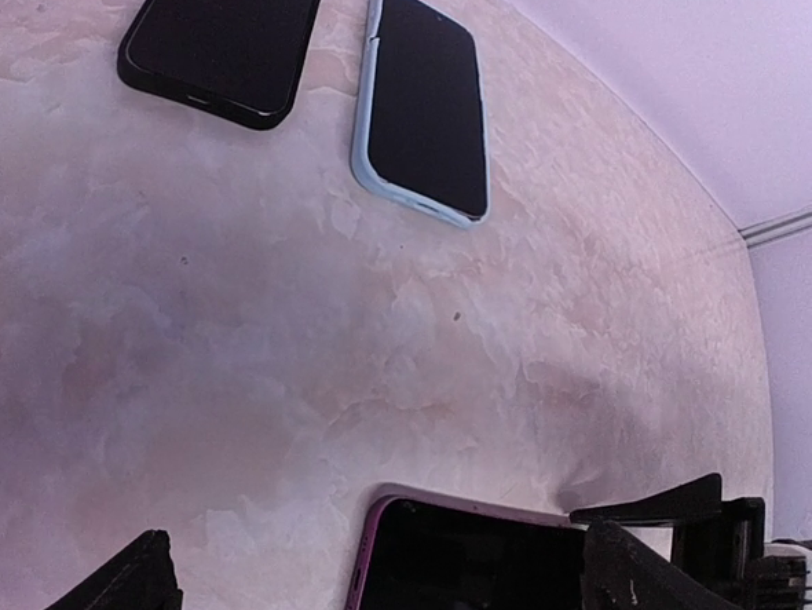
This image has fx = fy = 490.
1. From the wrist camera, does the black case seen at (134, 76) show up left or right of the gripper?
left
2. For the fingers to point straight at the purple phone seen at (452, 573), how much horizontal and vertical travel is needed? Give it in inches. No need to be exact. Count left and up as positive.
[-1, -3]
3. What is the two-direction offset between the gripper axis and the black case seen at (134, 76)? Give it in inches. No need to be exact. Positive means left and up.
[+4, +4]
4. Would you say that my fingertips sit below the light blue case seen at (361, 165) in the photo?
yes
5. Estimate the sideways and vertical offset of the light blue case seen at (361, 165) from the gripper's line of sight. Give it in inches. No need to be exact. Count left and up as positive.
[+0, +2]
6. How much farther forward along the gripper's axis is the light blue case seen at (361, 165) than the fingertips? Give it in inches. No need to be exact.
6
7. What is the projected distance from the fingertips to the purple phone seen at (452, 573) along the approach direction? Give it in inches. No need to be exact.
2
